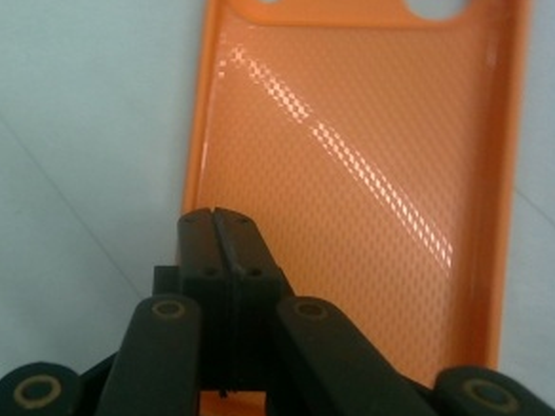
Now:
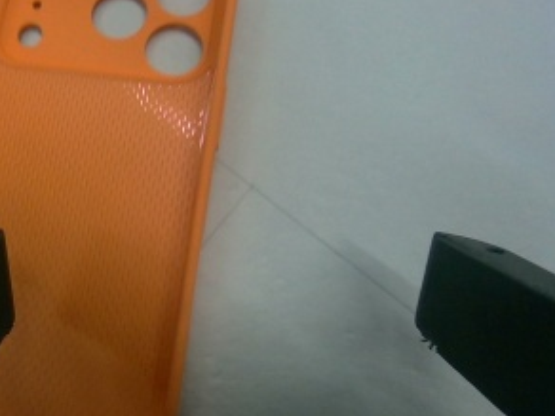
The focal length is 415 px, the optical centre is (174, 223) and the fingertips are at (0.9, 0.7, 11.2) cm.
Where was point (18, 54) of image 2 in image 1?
[259, 11]
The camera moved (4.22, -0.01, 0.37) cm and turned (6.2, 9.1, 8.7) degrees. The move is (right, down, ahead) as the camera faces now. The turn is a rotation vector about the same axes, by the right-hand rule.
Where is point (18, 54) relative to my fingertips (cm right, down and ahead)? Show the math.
Match in image 1: (259, 11)
Lens distortion: small
Without the rotation = (259, 11) rotated by (-6.2, -9.1, -8.7) degrees = (162, 62)
Disparity in x = 162 - 18 = 144 px
Pixels from centre = 162 - 174 = -12 px
Depth = (focal length × move right - pixels from centre × move ahead) / disparity = (415 × 4.22 - (-12) × 0.37) / 144 = (1751.3 - (-4.44)) / 144 = 1755.74 / 144 = 12.2 cm
Right of the camera = (x - centre x) × depth / focal length = (18 - 174) × 12.2 / 415 = -4.6 cm
Down from the camera = (y - centre y) × depth / focal length = (54 - 223) × 12.2 / 415 = -5.0 cm
From the fingertips = (right, down, depth) - fingertips = (-4.6, -5.0, 12.2) - (0.9, 0.7, 11.2) = (-5.5, -5.7, 1.0) cm
Is that point where the fingertips would close? no
